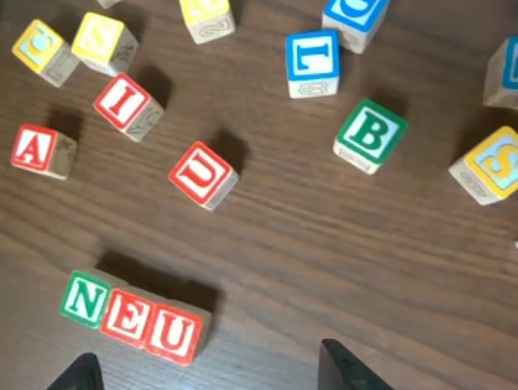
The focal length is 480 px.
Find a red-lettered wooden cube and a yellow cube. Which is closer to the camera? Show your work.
Red-lettered wooden cube: pixel (204, 176), depth ≈ 29.0 cm
Yellow cube: pixel (496, 169), depth ≈ 25.3 cm
Comparison: 25.3 < 29.0
Closer to the camera: yellow cube
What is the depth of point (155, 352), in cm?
28.6
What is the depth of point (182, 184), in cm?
29.3
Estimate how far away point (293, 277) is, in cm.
30.1
